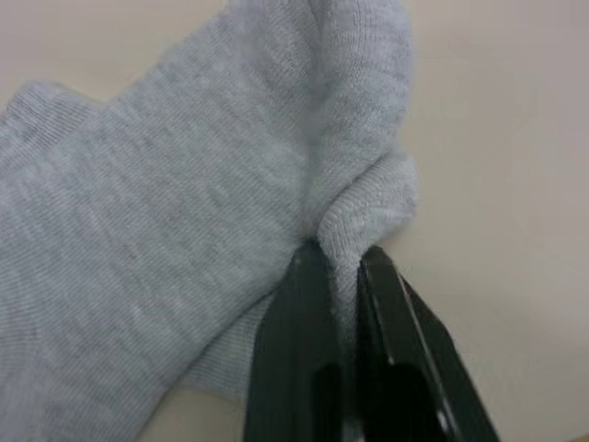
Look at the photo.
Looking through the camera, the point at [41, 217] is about 0.10 metres away.
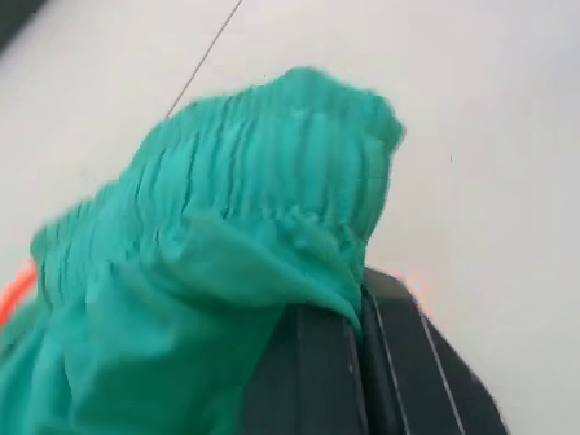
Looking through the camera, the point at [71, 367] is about 0.10 metres away.
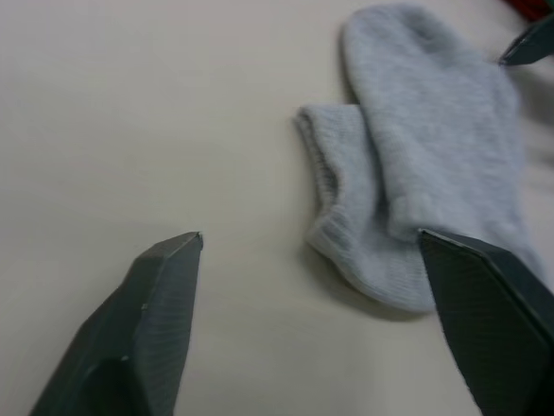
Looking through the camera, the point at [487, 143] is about 0.19 metres away.
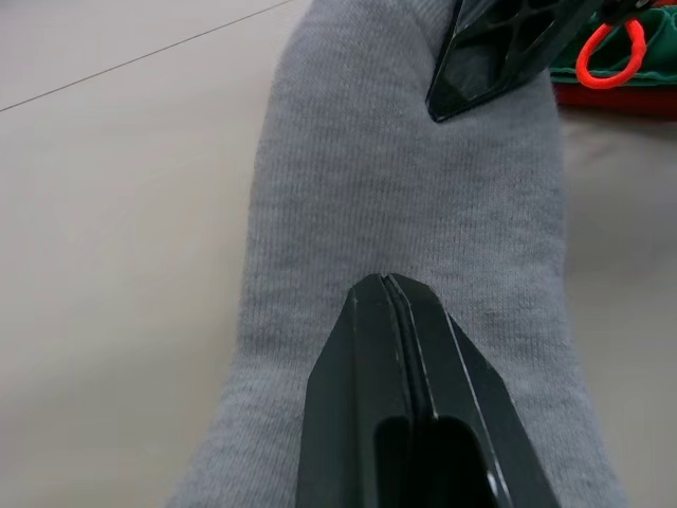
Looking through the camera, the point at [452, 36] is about 0.11 metres away.
